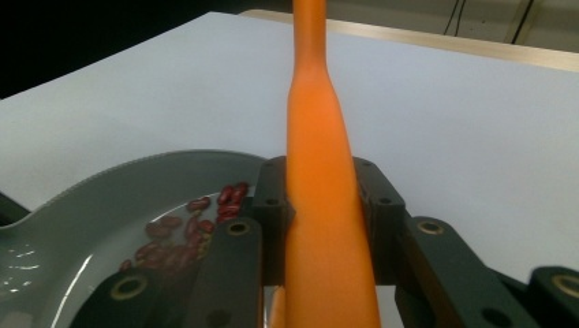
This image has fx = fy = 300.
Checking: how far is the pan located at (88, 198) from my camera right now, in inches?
6.8 inches
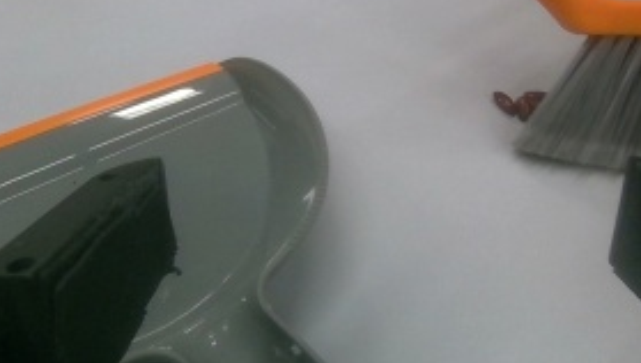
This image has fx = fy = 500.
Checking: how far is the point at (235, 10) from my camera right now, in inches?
12.6 inches
